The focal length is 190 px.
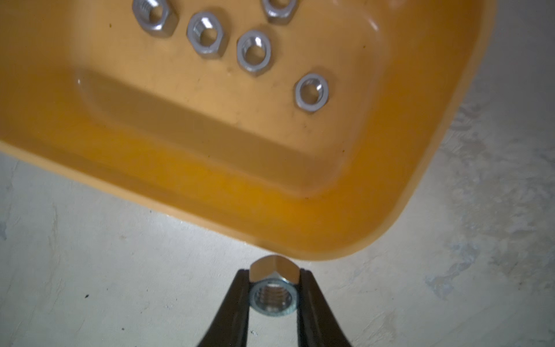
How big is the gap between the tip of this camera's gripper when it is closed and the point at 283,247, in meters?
0.018

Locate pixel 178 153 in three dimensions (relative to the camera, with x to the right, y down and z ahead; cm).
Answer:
(-7.8, -1.4, 15.9)

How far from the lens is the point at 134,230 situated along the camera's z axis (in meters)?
0.182

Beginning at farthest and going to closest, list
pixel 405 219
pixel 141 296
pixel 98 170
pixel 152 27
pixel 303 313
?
1. pixel 141 296
2. pixel 405 219
3. pixel 152 27
4. pixel 98 170
5. pixel 303 313

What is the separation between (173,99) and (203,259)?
13.6 centimetres

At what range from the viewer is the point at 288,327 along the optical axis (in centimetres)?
20.2

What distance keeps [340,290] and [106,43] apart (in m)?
0.280

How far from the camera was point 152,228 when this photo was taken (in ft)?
0.594

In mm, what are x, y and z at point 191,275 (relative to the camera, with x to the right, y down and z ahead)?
(-81, 94, 191)

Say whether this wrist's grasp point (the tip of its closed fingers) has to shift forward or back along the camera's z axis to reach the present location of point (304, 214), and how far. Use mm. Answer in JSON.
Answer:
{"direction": "forward", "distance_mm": 51}

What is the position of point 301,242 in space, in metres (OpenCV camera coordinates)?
(0.016, 0.039, 0.116)

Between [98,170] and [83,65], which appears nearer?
[98,170]

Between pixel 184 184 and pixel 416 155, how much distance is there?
136 millimetres

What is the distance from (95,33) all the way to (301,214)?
19.8 cm

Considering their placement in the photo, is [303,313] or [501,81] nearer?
[303,313]

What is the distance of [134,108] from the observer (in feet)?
0.507

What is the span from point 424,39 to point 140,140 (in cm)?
20.4

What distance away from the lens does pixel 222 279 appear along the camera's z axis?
19.1 cm

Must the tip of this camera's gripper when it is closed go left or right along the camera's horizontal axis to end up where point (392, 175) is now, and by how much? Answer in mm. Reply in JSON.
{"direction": "right", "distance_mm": 67}

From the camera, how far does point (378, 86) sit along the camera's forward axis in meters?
0.147

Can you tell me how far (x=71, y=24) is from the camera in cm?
13.7

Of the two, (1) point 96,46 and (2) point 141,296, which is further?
(2) point 141,296

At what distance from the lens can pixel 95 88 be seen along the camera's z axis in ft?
0.496

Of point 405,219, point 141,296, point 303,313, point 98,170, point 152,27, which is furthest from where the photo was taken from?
point 141,296

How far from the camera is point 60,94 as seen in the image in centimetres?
13.8

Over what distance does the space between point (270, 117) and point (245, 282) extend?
11.1 centimetres

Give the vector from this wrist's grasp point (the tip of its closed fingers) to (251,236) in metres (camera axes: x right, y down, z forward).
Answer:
(-0.013, -0.017, 0.013)
